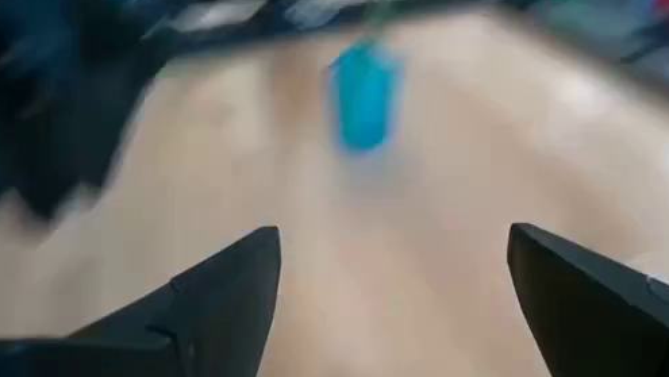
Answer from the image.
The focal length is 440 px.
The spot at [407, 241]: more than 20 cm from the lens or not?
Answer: yes
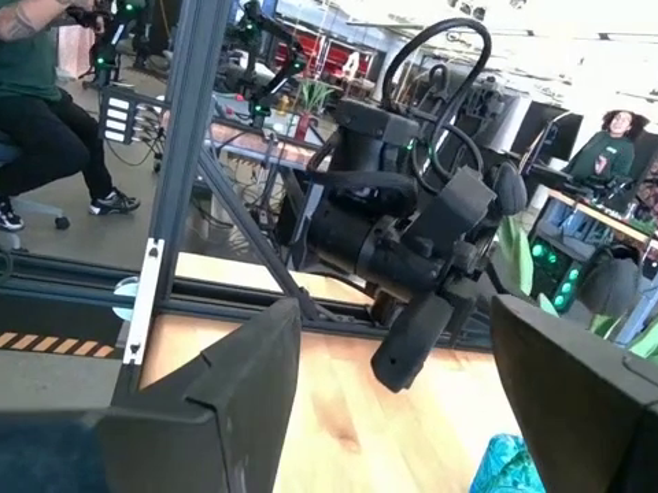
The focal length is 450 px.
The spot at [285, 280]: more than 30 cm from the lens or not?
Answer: yes
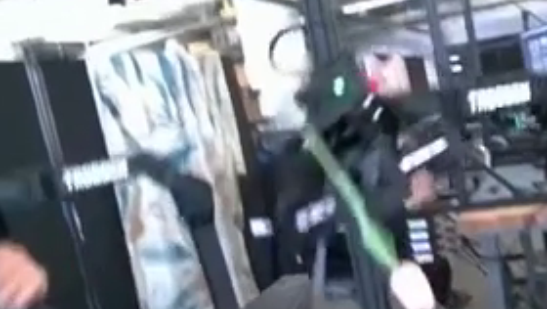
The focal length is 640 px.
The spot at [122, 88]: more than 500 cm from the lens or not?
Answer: no
